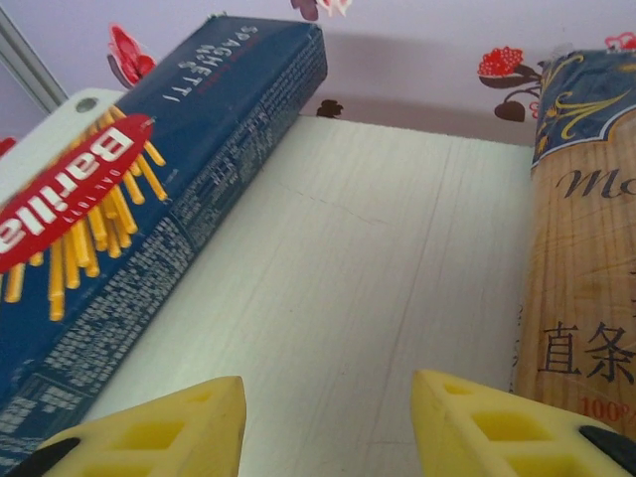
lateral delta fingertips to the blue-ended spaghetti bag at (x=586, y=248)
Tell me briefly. Just about 7.5 cm to the right.
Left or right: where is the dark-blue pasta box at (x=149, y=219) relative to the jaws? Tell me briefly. Should be left.
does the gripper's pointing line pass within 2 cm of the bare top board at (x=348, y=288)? yep
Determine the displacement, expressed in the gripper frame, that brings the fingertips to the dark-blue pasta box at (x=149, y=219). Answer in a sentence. It's 6.0 cm to the left, 2.4 cm up and 5.2 cm forward in the gripper's frame.
